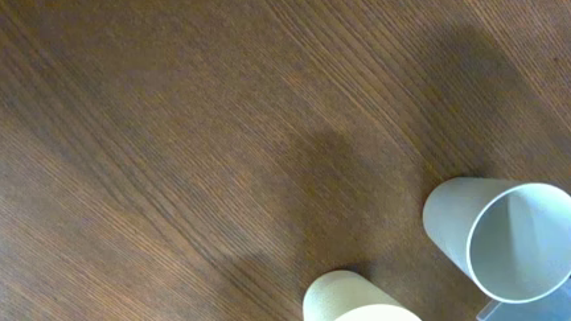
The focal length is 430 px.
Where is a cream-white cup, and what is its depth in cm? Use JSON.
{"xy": [505, 226], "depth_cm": 32.0}
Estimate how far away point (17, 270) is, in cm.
31.2
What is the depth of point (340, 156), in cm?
32.1
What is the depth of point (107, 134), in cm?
29.8
